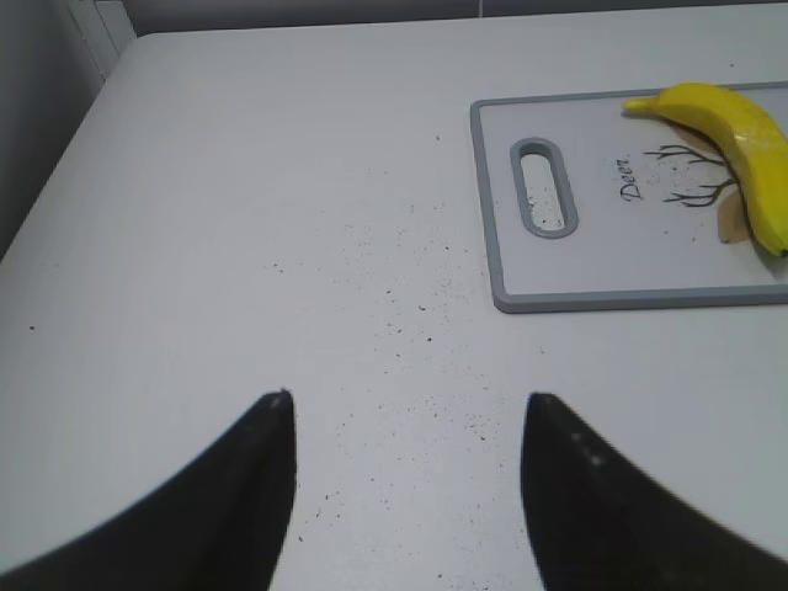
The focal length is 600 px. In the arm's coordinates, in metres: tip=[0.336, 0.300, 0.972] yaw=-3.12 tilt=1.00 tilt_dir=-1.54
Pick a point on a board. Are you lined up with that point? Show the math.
Board: at (591, 264)
Where the gripper would land if lowered straight down: below the picture
Offset right in the picture ≈ 0.127 m
Offset up in the picture ≈ 0.210 m
Picture right, in the arm's axes = (cos(yaw), sin(yaw)) = (cos(-3.12), sin(-3.12)) = (-1.000, -0.022)
Picture up, in the arm's axes = (-sin(yaw), cos(yaw)) = (0.022, -1.000)
Move = offset right * picture right + offset up * picture up = 0.127 * (-1.000, -0.022) + 0.210 * (0.022, -1.000) = (-0.122, -0.213) m
Target = tip + move = (0.336, 0.300) + (-0.122, -0.213) = (0.214, 0.087) m
Length of the move = sqrt((-0.122)^2 + (-0.213)^2) = 0.245 m
Lined up (within 0.02 m)? 0.245 >= 0.02, so no
